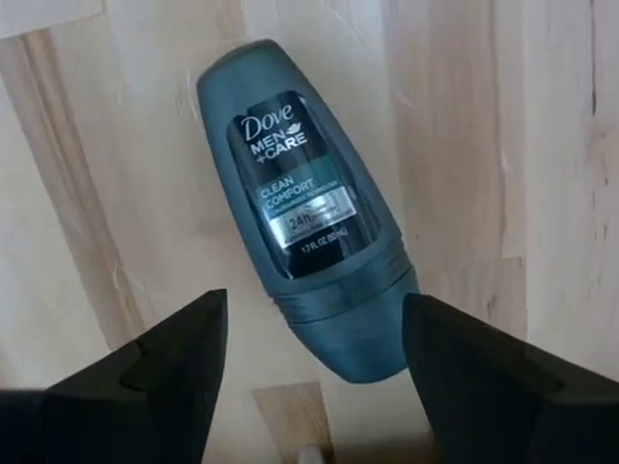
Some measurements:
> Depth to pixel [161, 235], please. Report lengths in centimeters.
15.7 centimeters
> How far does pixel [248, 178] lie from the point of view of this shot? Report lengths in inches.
4.6 inches
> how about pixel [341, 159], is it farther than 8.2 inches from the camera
no
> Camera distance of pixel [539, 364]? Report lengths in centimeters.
7.0 centimeters
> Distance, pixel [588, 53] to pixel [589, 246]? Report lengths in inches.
2.7 inches
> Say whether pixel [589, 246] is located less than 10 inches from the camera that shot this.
yes
